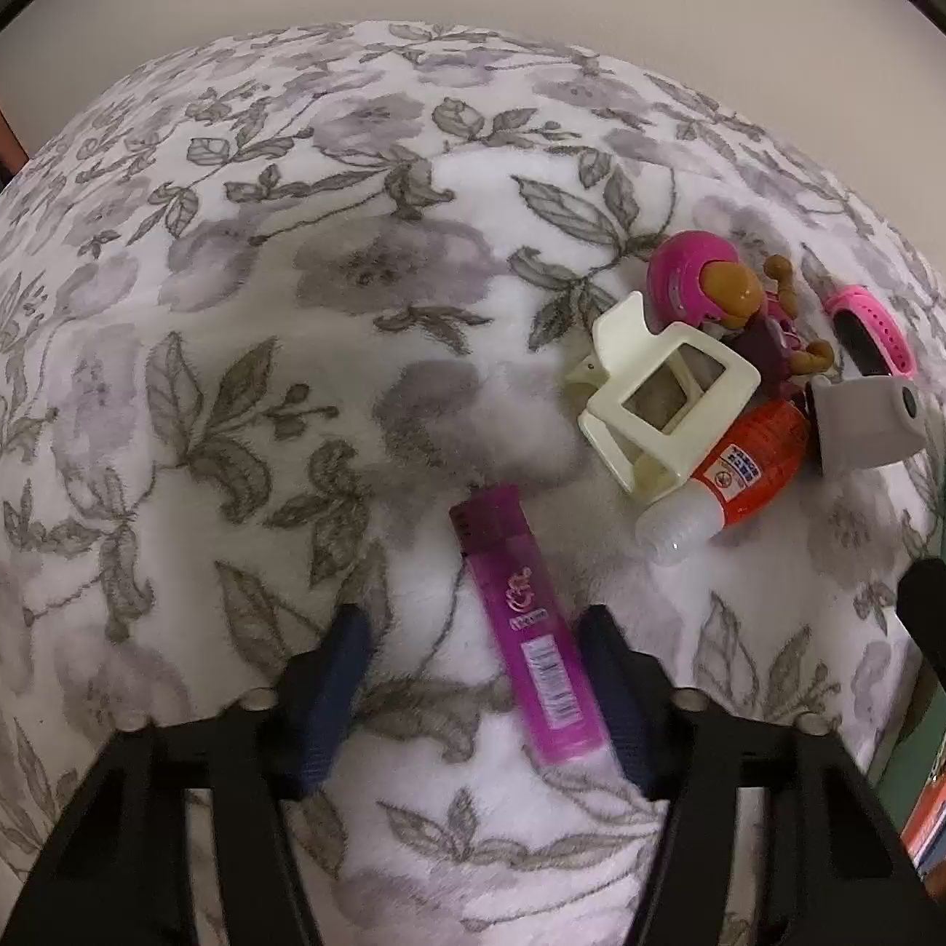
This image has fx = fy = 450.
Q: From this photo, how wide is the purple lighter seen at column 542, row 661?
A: about 1.9 centimetres
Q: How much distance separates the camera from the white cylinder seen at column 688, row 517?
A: about 11.5 centimetres
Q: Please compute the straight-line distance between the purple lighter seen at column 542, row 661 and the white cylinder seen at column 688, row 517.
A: about 5.7 centimetres
